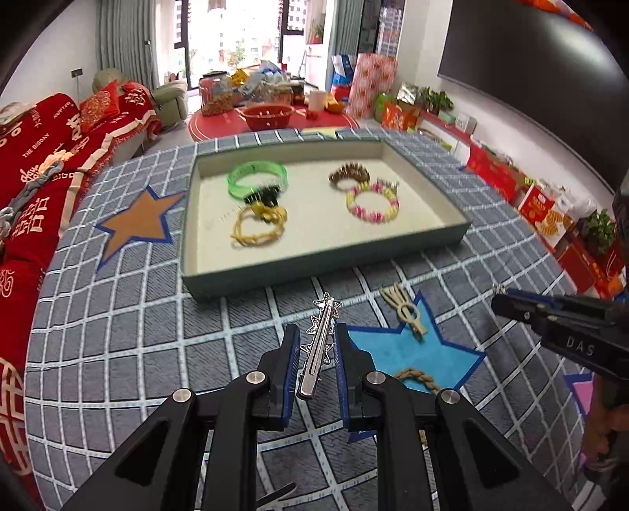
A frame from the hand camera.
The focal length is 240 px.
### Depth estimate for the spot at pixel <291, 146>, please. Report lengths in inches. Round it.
12 in

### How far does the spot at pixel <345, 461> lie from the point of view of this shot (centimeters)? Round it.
12 cm

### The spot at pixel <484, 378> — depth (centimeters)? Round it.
16 cm

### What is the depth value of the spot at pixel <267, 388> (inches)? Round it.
3 in

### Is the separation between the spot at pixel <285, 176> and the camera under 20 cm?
no

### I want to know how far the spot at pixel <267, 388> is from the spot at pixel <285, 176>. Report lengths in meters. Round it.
0.26 m

